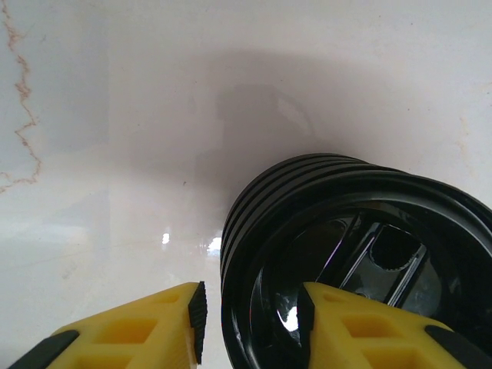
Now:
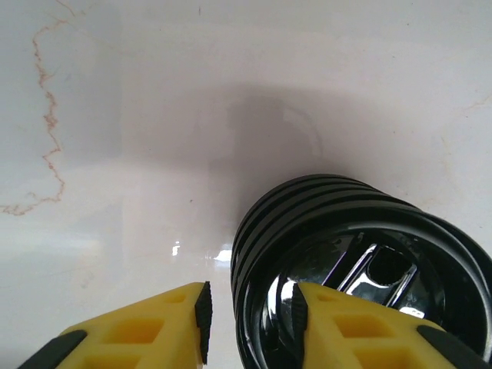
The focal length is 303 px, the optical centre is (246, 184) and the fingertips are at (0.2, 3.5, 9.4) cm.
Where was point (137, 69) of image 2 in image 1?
[123, 32]
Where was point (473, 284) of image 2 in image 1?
out of view
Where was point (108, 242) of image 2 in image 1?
[93, 228]
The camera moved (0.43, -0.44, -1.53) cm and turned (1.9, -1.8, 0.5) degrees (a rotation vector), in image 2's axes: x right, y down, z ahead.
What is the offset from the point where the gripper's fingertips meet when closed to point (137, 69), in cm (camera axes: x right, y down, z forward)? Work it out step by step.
Same point in image 1: (123, 32)
Lens distortion: small
With the camera's turn undone = (123, 32) rotated by (-1.9, 1.8, -0.5) degrees = (135, 47)
Disparity in y = 47 - 69 = -22 px
Pixels from centre = 47 - 184 = -137 px
Depth = (focal length * move down - pixels from centre * move ahead) / disparity = (303 * (-0.44) - (-137) * (-1.53)) / (-22) = (-133.32 - 209.61) / (-22) = -342.93 / (-22) = 15.6 cm
Right of the camera = (x - centre x) * depth / focal length = (137 - 246) * 15.6 / 303 = -5.6 cm
Down from the camera = (y - centre y) * depth / focal length = (69 - 184) * 15.6 / 303 = -5.9 cm
Offset = (right, down, depth) - fingertips = (-5.6, -5.9, 15.6) - (0.2, 3.5, 9.4) = (-5.8, -9.4, 6.2) cm
Between the fingers? no
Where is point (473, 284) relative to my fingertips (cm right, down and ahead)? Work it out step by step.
Same point in image 1: out of view, so can't triangulate
Estimated depth: about 9.9 cm
Right of the camera = (x - centre x) * depth / focal length = (473 - 246) * 9.9 / 303 = 7.4 cm
Down from the camera = (y - centre y) * depth / focal length = (284 - 184) * 9.9 / 303 = 3.3 cm
Offset = (right, down, depth) - fingertips = (7.4, 3.3, 9.9) - (0.2, 3.5, 9.4) = (7.2, -0.2, 0.5) cm
Between the fingers? no
